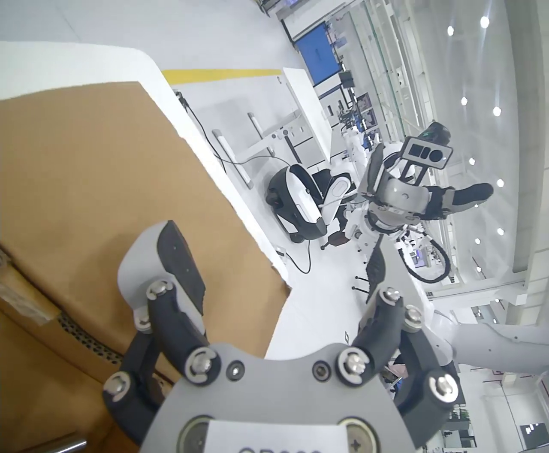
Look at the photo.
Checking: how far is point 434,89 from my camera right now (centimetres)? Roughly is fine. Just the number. 479
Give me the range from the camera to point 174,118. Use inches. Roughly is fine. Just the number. 15
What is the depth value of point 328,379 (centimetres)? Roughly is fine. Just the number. 6
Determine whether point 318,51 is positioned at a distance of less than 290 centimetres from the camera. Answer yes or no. No
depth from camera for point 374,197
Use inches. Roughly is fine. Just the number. 11
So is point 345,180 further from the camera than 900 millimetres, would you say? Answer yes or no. Yes
